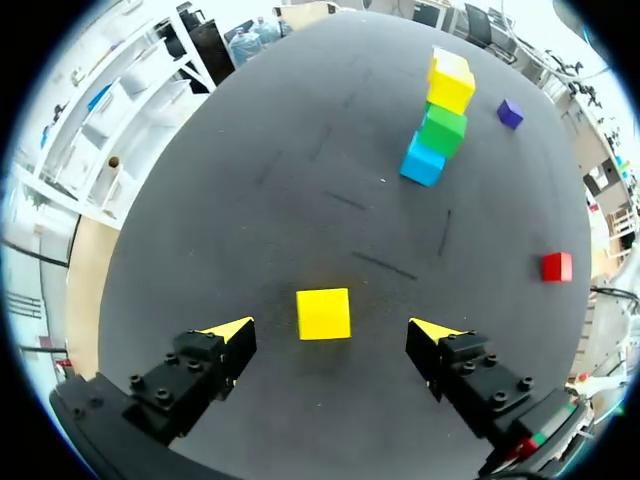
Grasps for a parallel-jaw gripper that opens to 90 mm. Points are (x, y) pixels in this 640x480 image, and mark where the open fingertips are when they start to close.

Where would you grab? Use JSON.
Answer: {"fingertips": [[288, 312], [363, 310]]}

